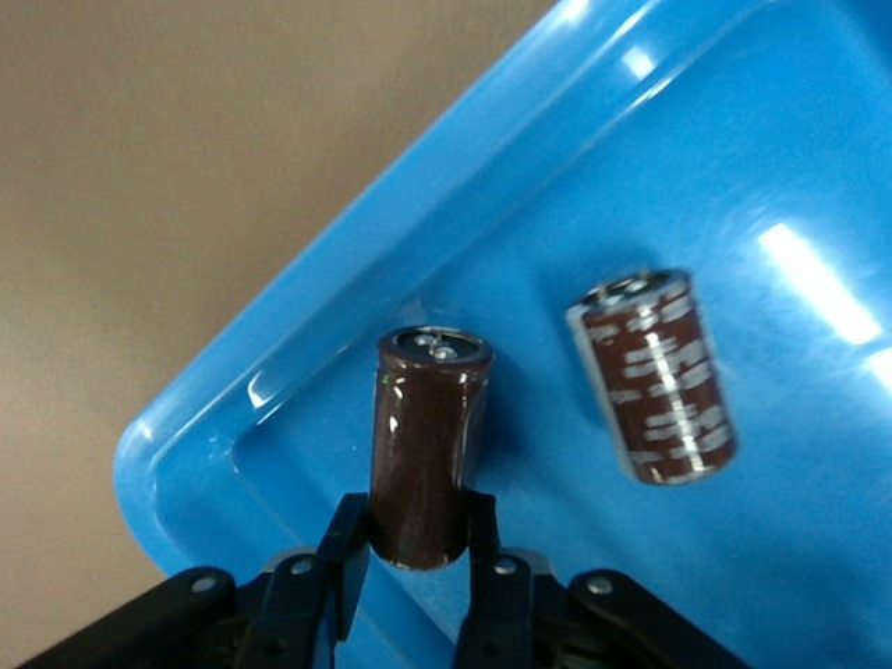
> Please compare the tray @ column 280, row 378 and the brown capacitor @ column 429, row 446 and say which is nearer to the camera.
That's the brown capacitor.
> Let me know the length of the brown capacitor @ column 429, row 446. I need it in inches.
Estimated 2.6 inches.
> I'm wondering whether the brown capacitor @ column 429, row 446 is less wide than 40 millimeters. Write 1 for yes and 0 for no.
1
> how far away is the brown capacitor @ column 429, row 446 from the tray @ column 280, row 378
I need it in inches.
Close to 2.2 inches.
